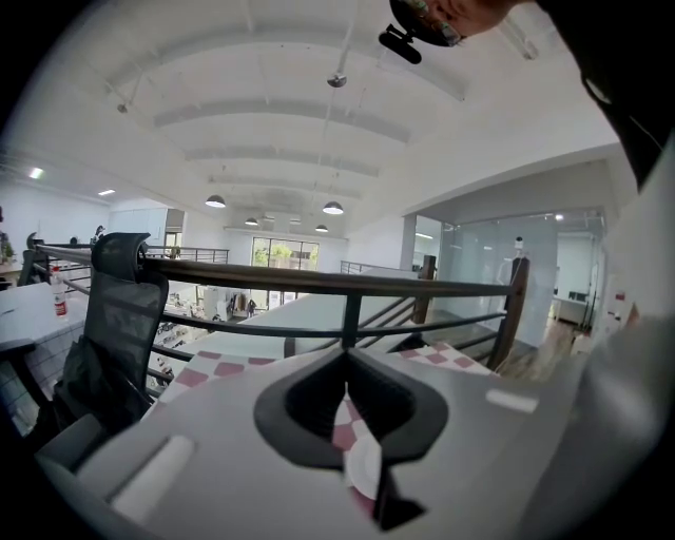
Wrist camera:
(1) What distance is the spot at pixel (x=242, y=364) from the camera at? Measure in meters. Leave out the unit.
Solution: 0.39
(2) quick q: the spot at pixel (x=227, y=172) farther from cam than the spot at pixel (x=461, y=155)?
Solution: Yes.
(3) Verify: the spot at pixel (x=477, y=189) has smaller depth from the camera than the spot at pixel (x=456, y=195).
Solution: Yes.
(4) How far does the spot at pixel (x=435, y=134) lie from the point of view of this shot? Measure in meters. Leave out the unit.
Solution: 1.87
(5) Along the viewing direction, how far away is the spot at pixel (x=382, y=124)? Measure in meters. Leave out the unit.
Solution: 2.32
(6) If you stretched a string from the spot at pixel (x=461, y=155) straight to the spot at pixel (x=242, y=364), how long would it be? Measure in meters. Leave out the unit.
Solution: 2.82
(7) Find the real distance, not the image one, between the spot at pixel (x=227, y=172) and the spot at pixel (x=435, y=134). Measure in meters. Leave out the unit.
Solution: 5.32
